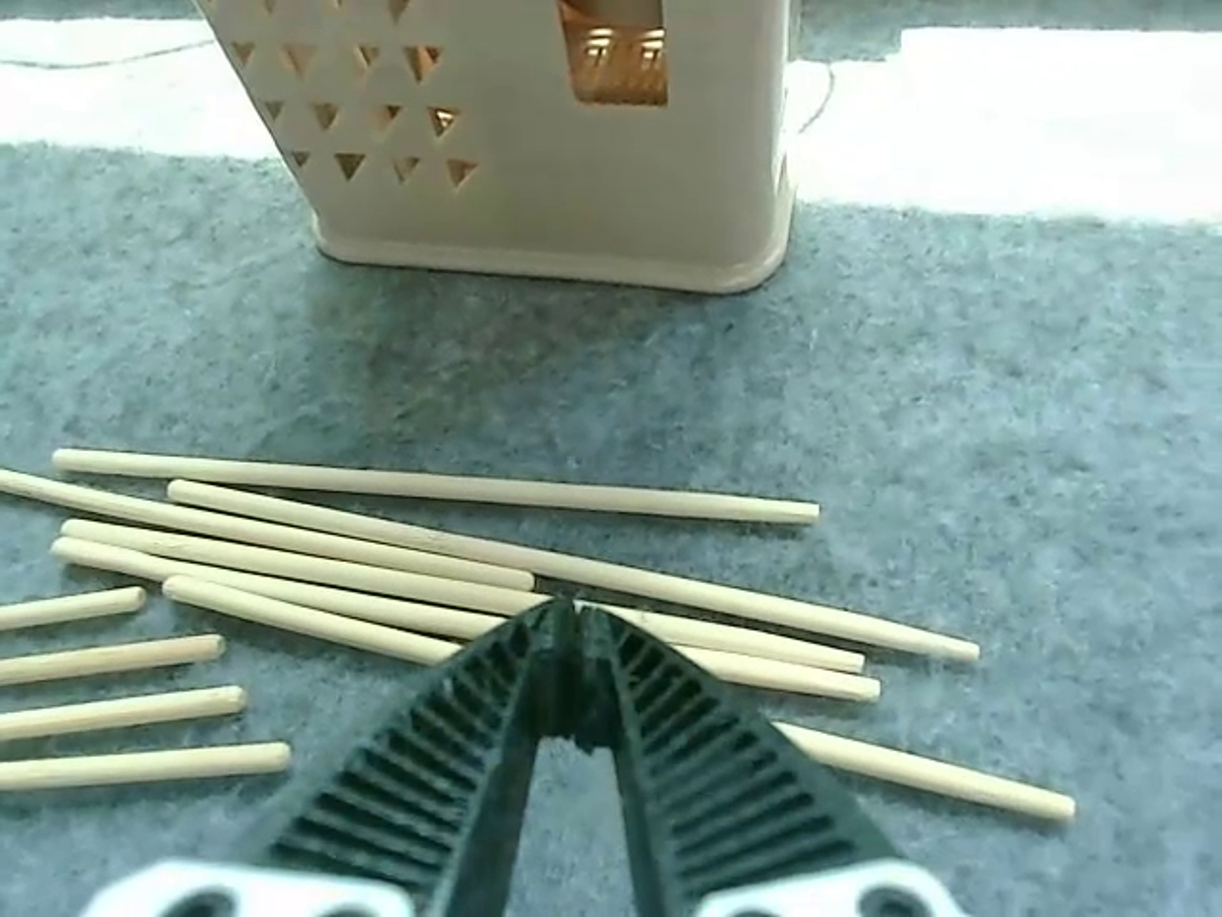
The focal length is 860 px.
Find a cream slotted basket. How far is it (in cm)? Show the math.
Location: (545, 138)
Opposite edges: (277, 146), (783, 146)
Span in the image = 783 − 277 = 506 px
Physical span ≈ 13.2 cm
Distance from the camera = focal length × physical span / span in the image = 860 × 13.2 / 506 = 22.4 cm
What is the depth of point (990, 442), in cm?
20.6
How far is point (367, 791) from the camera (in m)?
0.087
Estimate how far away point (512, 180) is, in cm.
22.3
